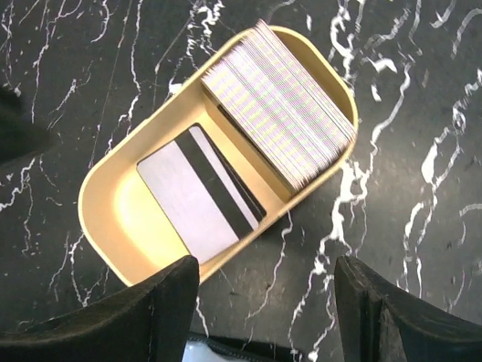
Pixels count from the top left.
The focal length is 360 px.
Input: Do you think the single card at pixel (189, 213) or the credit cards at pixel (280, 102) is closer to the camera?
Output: The credit cards is in front.
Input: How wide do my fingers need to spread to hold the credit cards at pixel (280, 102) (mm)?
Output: The credit cards at pixel (280, 102): about 49 mm.
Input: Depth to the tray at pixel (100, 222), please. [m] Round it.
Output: That's 0.25 m.
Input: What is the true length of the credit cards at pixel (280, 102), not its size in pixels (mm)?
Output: 87 mm.
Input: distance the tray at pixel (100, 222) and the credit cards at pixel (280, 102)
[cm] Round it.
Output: Around 15 cm.
